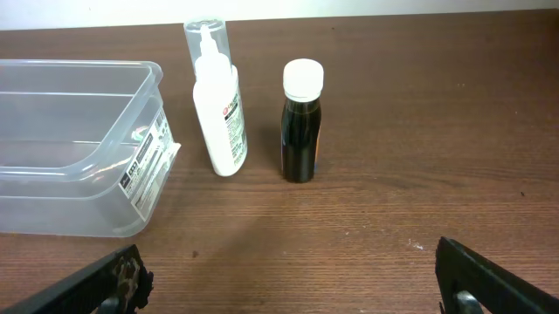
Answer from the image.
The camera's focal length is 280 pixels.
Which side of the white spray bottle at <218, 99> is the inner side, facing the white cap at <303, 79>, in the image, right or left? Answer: right
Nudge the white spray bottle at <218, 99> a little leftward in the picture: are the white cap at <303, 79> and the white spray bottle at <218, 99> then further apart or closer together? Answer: further apart
